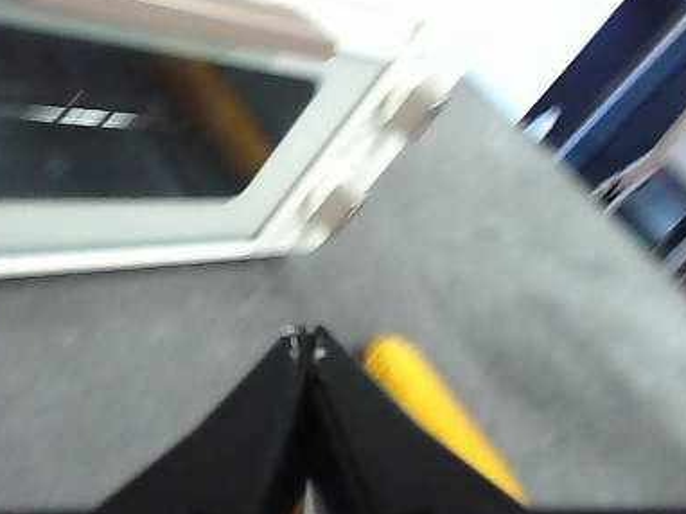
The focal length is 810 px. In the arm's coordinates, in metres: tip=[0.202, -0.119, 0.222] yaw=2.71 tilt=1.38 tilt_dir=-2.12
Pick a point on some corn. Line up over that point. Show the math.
Corn: at (437, 412)
Going straight down, the gripper lands: below the image
Offset right in the image ≈ 0.193 m
Offset up in the image ≈ 0.221 m
Image right, in the arm's axes = (cos(yaw), sin(yaw)) = (cos(2.71), sin(2.71)) = (-0.908, 0.418)
Image up, in the arm's axes = (-sin(yaw), cos(yaw)) = (-0.418, -0.908)
Move = offset right × image right + offset up × image up = 0.193 × (-0.908, 0.418) + 0.221 × (-0.418, -0.908) = (-0.268, -0.120) m
Goal = tip + move = (0.202, -0.119) + (-0.268, -0.120) = (-0.066, -0.239) m
Length of the move = √((-0.268)² + (-0.120)²) = 0.294 m
Lined up before the move (within 0.02 m)? 0.294 ≥ 0.02, so no
